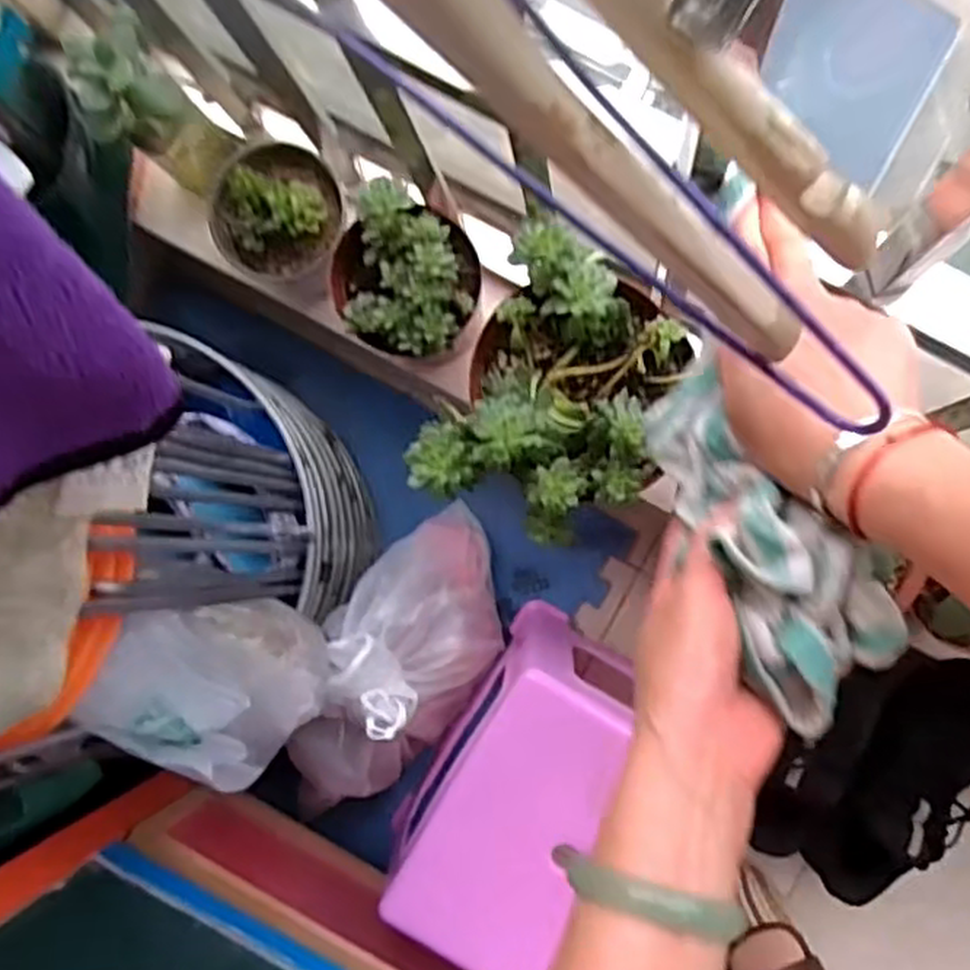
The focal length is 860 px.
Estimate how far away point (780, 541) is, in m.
0.359
